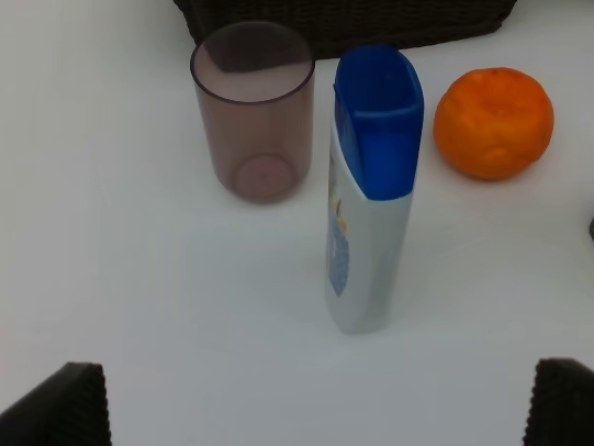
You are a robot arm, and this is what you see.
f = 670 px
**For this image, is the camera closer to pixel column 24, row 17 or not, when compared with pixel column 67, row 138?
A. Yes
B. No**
B.

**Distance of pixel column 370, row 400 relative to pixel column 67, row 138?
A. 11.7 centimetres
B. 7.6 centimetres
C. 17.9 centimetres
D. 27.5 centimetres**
D.

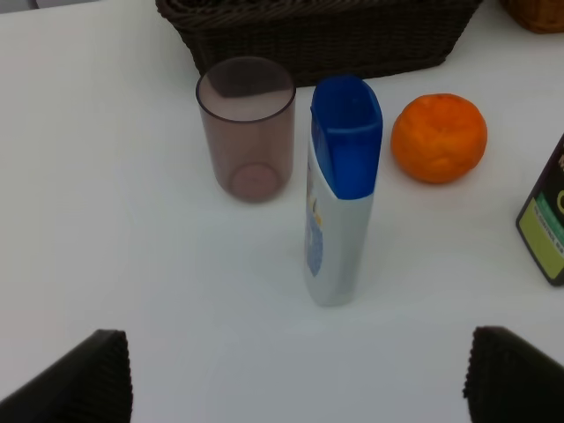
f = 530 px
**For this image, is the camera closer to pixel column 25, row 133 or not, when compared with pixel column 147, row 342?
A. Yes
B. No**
B.

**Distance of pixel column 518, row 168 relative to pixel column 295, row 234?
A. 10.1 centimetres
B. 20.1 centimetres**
B.

